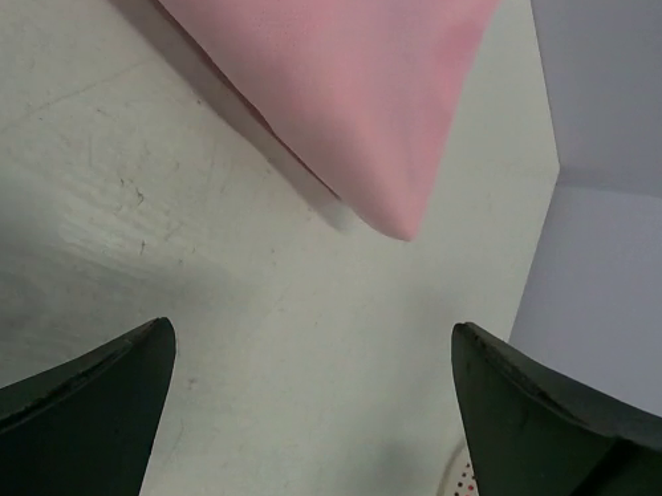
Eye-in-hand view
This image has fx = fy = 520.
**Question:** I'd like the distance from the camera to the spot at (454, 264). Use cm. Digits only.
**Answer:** 44.3

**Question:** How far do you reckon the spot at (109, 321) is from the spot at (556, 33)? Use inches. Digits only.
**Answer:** 19.3

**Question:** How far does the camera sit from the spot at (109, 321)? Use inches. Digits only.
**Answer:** 6.5

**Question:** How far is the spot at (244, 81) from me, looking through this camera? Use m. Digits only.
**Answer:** 0.168

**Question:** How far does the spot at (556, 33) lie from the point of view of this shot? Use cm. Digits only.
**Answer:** 49.7

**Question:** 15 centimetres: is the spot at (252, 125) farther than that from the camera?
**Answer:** Yep

